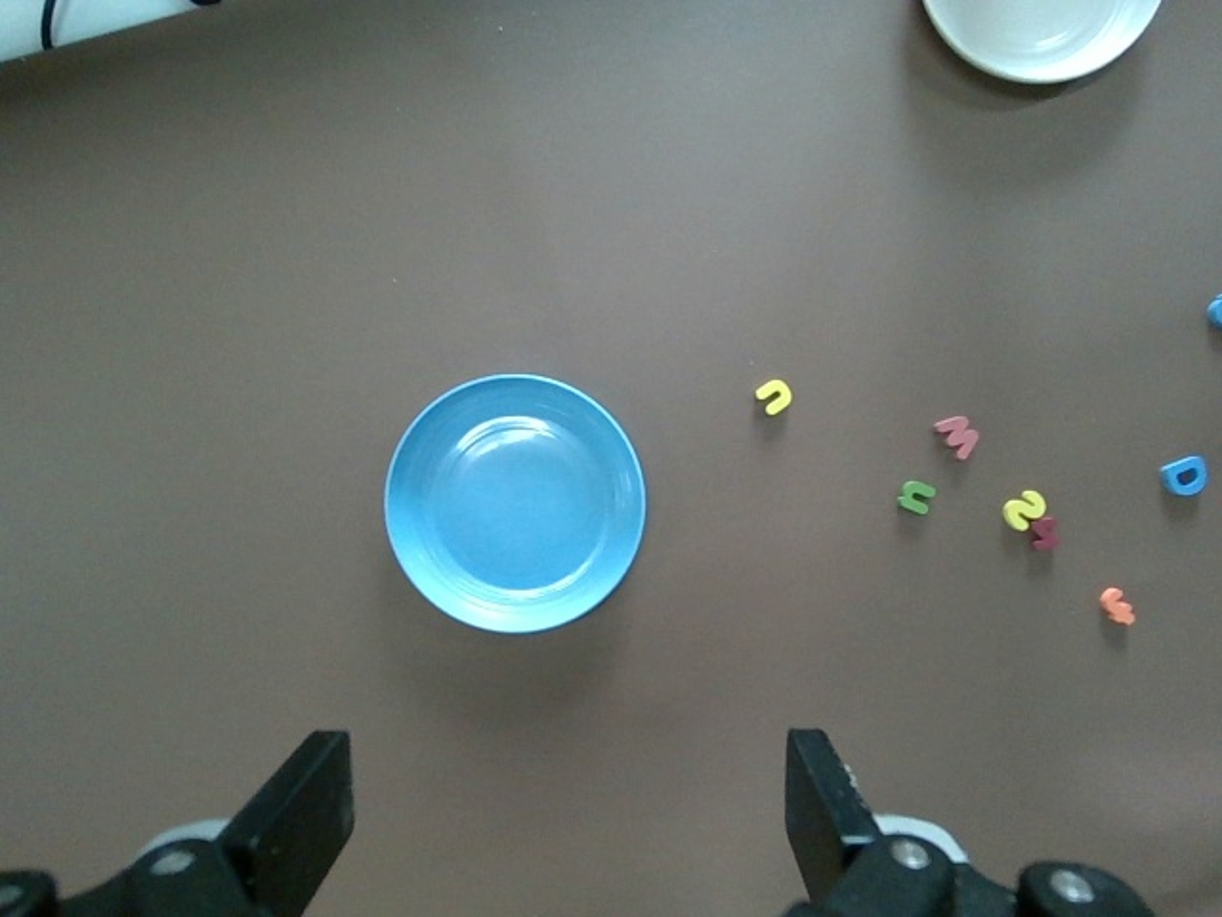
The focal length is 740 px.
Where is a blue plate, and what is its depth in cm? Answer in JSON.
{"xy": [516, 482], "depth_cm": 58.0}
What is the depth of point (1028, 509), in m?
0.59
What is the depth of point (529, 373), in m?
0.58
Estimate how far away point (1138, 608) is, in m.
0.61
